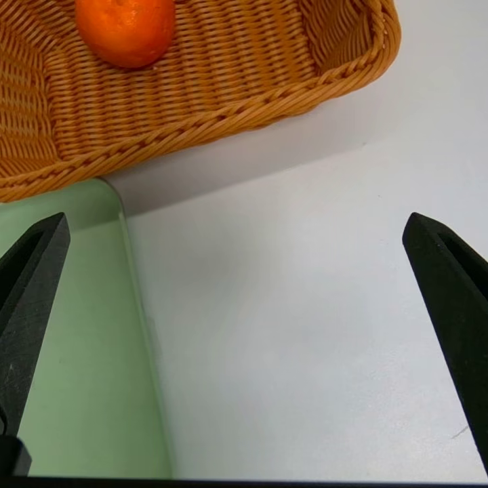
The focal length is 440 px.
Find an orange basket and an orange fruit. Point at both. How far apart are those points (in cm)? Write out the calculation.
Orange basket: pixel (65, 117), depth: about 37.3 cm
Orange fruit: pixel (125, 26), depth: about 30.2 cm
Offset across the image: about 7.6 cm
Depth offset = 37.3 - 30.2 = 7.1 cm
Distance = sqrt(offset across the image^2 + depth offset^2) = sqrt(7.6^2 + 7.1^2) = 10.4 cm
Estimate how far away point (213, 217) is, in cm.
34.9
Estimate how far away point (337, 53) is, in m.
0.30
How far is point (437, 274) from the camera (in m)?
0.10
